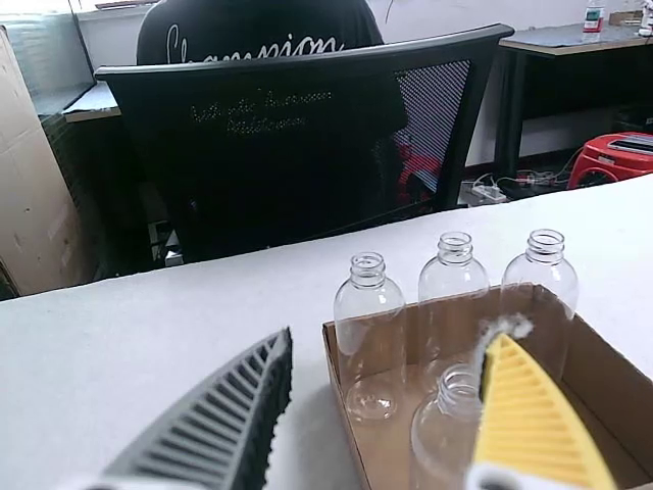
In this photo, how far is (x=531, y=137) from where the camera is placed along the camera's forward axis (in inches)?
83.13

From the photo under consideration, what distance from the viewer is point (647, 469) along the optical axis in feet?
0.97
